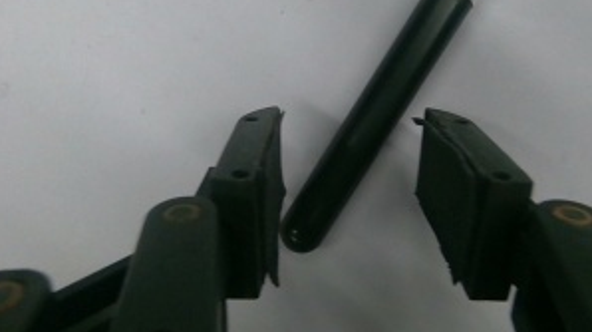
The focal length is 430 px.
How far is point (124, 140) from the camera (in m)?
0.117
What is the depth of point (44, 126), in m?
0.117
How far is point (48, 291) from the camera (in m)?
0.057
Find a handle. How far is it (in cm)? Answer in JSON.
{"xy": [384, 108], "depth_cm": 10.4}
